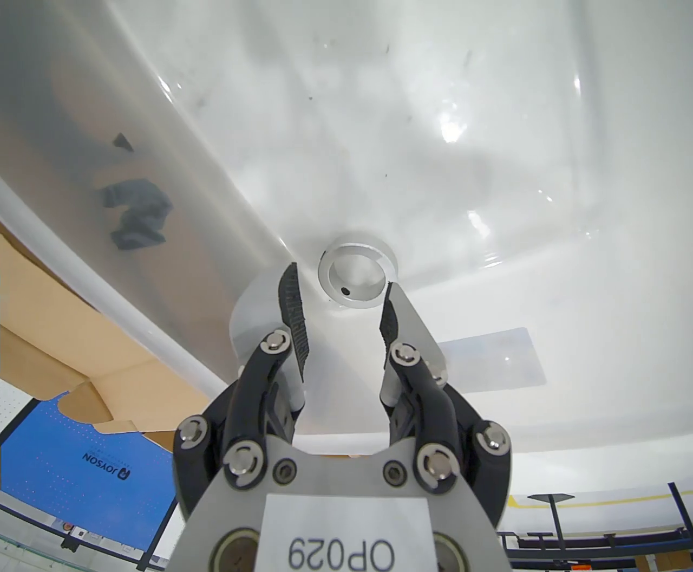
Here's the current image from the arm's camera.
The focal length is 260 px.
Question: Depth-wise, point 147,512 or point 474,175: which comes first?
Answer: point 474,175

Question: Depth-wise, point 256,456 or point 599,180: which comes first?
Answer: point 256,456

Question: Depth-wise, the translucent bin located at 487,162 or point 109,487: which comes first?
Answer: the translucent bin located at 487,162

Question: Find the distance between point 138,49 and the camera. (Unit: cm)
Answer: 11.6 centimeters

